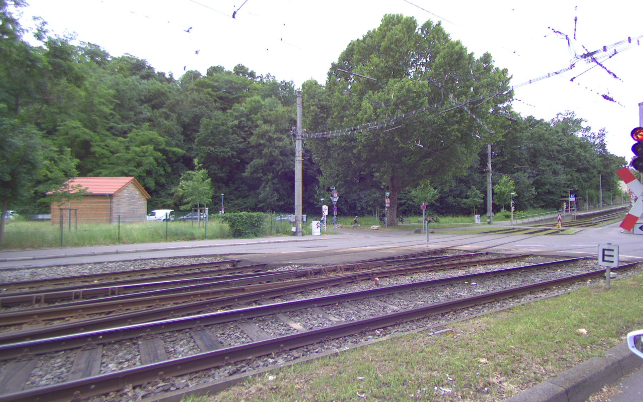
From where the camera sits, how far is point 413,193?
5370 centimetres

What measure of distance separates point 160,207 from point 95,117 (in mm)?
17534

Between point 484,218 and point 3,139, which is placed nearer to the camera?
point 3,139

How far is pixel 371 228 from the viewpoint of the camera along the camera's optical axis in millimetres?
32141

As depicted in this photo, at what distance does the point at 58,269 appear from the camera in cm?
900

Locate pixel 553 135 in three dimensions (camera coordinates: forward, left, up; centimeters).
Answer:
(6599, -4601, 1299)

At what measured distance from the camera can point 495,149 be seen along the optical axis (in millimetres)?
70417

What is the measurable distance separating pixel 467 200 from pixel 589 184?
4587cm

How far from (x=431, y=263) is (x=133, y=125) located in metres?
58.6

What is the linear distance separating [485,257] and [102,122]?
59.8 metres

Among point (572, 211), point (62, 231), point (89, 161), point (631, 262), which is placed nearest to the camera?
point (631, 262)

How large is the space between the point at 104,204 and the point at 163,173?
940 inches

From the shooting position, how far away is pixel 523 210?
176 feet

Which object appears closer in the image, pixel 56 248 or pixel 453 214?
pixel 56 248

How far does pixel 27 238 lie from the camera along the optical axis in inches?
665

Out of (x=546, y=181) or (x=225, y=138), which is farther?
(x=546, y=181)

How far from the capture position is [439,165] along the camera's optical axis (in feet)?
119

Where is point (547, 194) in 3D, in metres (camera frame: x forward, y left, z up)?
(62.31, -42.24, 1.64)

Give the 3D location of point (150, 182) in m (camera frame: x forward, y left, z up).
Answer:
(48.64, 25.60, 2.92)

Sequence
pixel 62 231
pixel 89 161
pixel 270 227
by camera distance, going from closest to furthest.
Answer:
pixel 62 231 < pixel 270 227 < pixel 89 161

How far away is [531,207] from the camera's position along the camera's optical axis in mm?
58280

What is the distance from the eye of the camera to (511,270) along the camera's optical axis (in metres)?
9.29

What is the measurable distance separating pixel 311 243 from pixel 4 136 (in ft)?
48.7
